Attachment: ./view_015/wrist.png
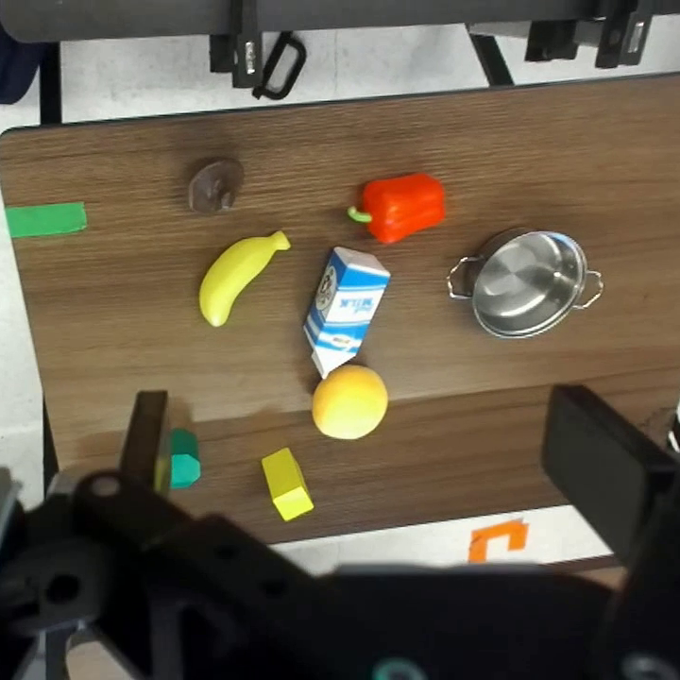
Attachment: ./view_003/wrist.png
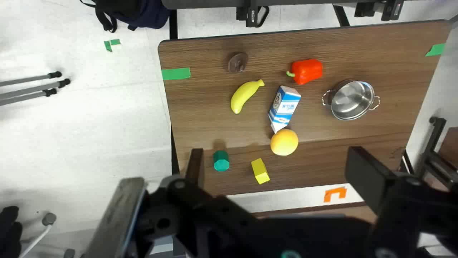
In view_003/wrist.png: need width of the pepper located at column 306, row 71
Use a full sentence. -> Edge to edge, the pepper located at column 306, row 71 spans 0.050 m.
